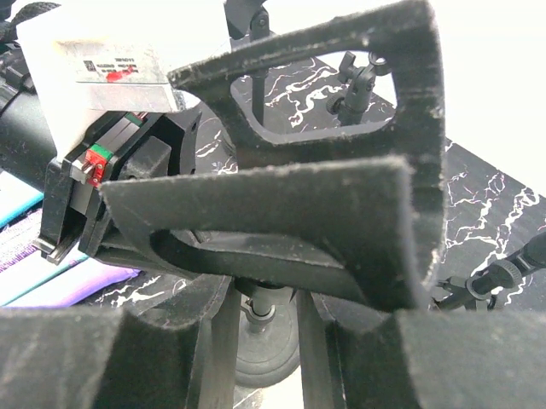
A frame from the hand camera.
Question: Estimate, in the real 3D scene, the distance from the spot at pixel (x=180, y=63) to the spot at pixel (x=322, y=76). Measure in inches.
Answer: ~21.5 inches

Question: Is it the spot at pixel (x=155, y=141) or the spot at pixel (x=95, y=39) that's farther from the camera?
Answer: That's the spot at pixel (x=155, y=141).

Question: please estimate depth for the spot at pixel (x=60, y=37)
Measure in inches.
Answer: Roughly 4.0 inches.

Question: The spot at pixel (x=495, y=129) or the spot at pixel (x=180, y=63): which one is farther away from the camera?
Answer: It's the spot at pixel (x=495, y=129).

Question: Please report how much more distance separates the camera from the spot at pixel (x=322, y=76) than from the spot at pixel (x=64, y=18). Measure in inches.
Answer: The spot at pixel (x=322, y=76) is farther by 19.6 inches.

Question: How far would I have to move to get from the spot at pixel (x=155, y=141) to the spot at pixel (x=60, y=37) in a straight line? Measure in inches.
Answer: Straight line: 2.0 inches.

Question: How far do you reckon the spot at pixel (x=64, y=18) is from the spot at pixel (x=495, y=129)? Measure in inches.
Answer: Just about 21.5 inches.

